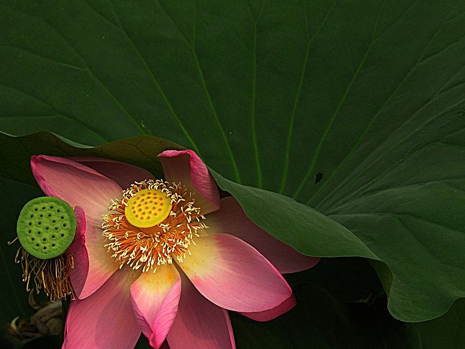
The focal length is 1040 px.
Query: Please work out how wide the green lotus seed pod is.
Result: 43 millimetres
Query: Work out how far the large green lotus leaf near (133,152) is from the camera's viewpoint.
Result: 798 millimetres
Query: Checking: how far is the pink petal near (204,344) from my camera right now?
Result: 775 millimetres
